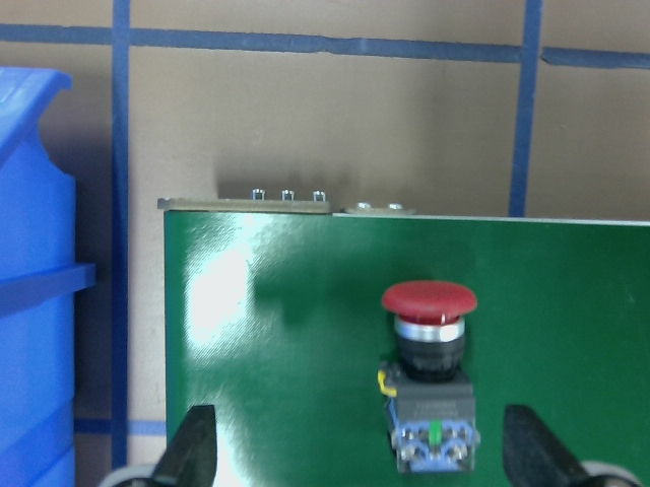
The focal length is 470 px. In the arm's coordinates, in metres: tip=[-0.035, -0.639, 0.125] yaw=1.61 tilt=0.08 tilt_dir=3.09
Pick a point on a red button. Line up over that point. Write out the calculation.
Red button: pixel (423, 301)
Spot straight below the gripper: (353, 359)
Error right in the picture ~ 0.031 m
Error up in the picture ~ 0.029 m
Picture right, in the arm's axes = (cos(yaw), sin(yaw)) = (cos(1.61), sin(1.61)) = (-0.039, 0.999)
Picture up, in the arm's axes = (-sin(yaw), cos(yaw)) = (-0.999, -0.039)
Move = error right * picture right + error up * picture up = 0.031 * (-0.039, 0.999) + 0.029 * (-0.999, -0.039) = (-0.030, 0.030) m
Target = tip + move = (-0.035, -0.639) + (-0.030, 0.030) = (-0.065, -0.609) m
Length of the move = sqrt((-0.030)**2 + 0.030**2) = 0.042 m
Lined up before the move (within 0.02 m)? 0.042 >= 0.02, so no
